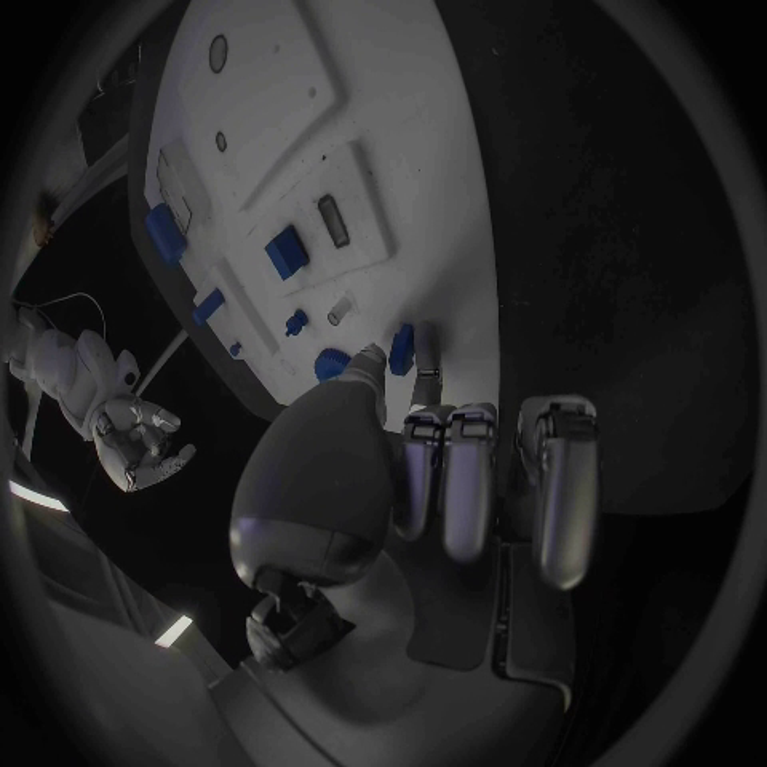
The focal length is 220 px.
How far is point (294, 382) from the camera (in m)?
0.298
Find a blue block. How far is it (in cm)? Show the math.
Pixel: (286, 251)
Endpoints: (278, 236), (296, 269)
Apparent size = sqrt((296 - 278)**2 + (269 - 236)**2) = 38 px
True size ~ 2.1 cm
Depth = focal length * true size / apparent size = 220 * 2.1 / 38 = 12.2 cm
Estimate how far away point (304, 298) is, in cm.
17.2
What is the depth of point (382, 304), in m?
0.144
